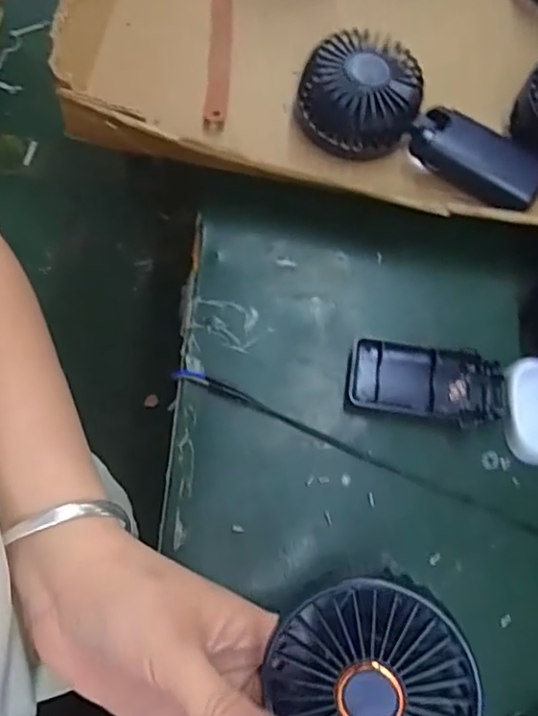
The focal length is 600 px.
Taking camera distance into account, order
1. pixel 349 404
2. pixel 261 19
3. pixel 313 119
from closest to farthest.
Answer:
1. pixel 349 404
2. pixel 313 119
3. pixel 261 19

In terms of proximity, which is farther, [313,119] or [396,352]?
[313,119]

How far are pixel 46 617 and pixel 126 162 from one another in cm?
111.2

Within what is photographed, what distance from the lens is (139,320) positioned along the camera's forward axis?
4.000ft

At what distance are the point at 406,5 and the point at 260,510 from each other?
0.421 meters

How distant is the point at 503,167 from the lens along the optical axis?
408mm

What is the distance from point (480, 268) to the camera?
43.2 cm

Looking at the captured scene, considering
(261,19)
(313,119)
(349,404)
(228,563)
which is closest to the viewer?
(228,563)

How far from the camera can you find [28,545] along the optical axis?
279mm

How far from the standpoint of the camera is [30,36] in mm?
1310

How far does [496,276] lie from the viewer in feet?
1.411

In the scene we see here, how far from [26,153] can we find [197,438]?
3.543ft

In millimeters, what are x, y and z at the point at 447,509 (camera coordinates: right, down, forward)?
(106, 87, 360)

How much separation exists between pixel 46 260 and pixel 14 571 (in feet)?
3.253

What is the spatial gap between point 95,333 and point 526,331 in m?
0.973

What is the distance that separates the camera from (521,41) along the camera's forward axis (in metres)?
0.489

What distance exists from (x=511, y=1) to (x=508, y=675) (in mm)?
502

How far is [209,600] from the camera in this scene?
0.285 metres

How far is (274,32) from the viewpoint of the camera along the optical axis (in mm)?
467

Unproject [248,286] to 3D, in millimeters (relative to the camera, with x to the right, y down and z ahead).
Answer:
(-13, -50, 398)

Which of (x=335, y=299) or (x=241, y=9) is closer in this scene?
(x=335, y=299)

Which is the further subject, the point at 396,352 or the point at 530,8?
the point at 530,8

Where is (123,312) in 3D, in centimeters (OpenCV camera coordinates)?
(-29.2, -9.8, 121.3)
